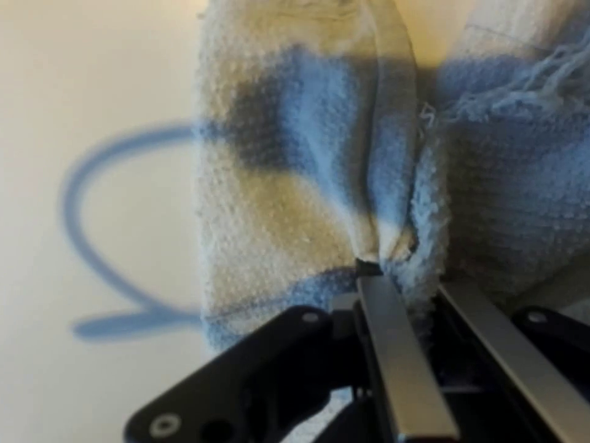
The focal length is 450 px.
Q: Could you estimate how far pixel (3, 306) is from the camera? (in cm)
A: Pixel (3, 306) appears at a camera distance of 21.2 cm.
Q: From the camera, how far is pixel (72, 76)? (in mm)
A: Pixel (72, 76) sits 161 mm from the camera.
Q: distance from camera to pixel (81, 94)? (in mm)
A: Pixel (81, 94) appears at a camera distance of 163 mm.
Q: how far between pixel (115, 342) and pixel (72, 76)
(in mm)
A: The direct distance between pixel (115, 342) and pixel (72, 76) works out to 118 mm.
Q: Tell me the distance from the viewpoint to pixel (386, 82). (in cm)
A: Seen from the camera, pixel (386, 82) lies at a depth of 13.6 cm.
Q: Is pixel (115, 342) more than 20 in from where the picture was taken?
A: no
